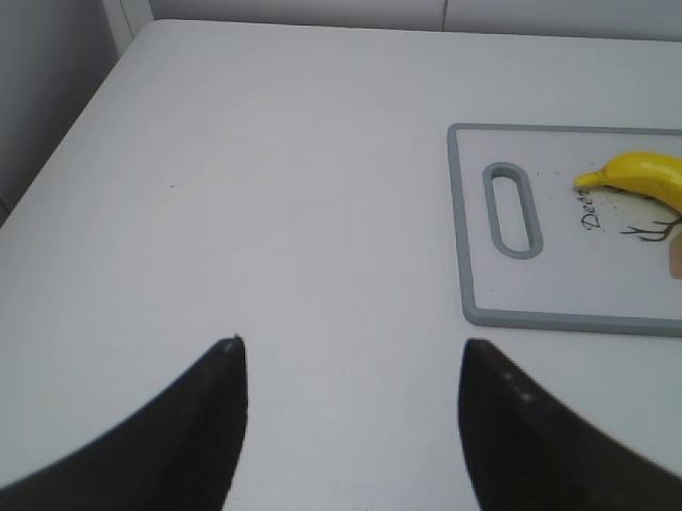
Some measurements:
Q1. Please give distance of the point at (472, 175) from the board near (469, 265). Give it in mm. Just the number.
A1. 104

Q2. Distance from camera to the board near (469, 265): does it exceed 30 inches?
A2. No.

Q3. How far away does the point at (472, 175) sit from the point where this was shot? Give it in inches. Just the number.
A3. 18.6

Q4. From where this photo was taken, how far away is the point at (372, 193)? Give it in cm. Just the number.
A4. 46.7

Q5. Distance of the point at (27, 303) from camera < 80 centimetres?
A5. Yes.

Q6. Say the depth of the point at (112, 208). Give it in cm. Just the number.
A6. 46.0

